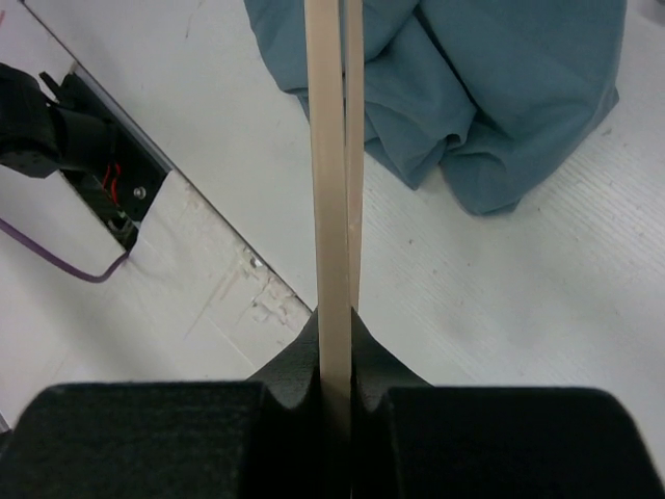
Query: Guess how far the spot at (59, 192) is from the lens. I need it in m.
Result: 0.521 m, roughly.
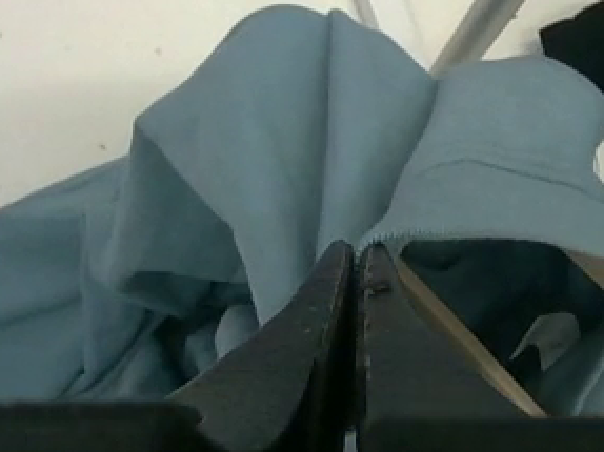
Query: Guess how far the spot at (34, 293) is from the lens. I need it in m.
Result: 0.422 m, roughly.
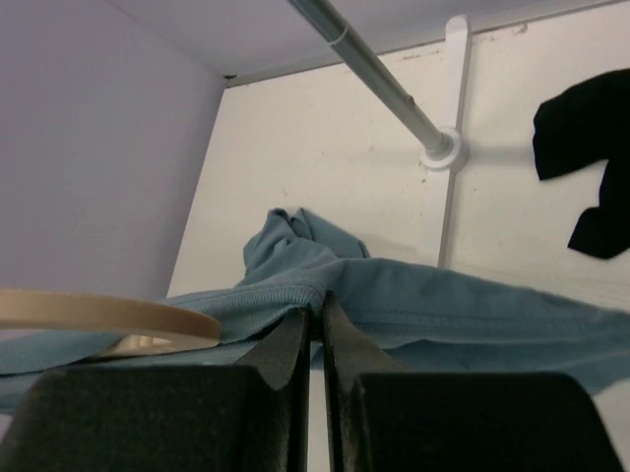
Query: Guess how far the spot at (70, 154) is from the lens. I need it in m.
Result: 0.740 m, roughly.
